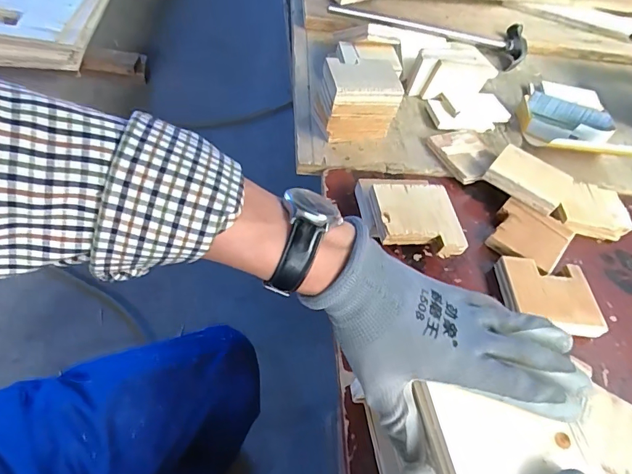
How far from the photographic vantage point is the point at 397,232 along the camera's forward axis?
1.507ft

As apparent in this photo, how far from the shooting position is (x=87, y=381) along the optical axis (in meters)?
0.457

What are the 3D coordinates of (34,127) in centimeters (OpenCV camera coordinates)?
(-13.9, -5.4, 19.7)

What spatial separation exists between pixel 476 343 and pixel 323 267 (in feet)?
0.397

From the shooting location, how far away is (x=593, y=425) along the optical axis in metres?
0.383

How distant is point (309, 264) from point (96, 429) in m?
0.333

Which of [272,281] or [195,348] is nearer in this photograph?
[272,281]

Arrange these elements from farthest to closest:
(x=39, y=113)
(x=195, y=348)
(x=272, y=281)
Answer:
(x=195, y=348), (x=272, y=281), (x=39, y=113)

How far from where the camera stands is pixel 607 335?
46.6 cm

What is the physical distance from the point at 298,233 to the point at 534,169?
43.6 centimetres

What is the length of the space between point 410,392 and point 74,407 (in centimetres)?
35.8

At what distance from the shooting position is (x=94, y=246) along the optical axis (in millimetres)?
221

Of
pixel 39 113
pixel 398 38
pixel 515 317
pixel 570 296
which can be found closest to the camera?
pixel 39 113

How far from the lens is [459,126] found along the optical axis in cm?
64.5

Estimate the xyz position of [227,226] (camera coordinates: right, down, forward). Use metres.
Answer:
(-0.052, -0.005, 0.240)

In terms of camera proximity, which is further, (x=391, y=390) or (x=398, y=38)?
(x=398, y=38)

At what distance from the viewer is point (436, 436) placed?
0.282 meters

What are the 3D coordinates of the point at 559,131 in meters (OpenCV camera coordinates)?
(0.350, -0.151, 0.657)

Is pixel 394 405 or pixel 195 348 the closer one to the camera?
pixel 394 405

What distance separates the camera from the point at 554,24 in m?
0.872

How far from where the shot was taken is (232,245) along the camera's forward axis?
0.248 m

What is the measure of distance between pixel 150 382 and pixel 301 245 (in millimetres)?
345

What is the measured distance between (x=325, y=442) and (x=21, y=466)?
26.10 inches
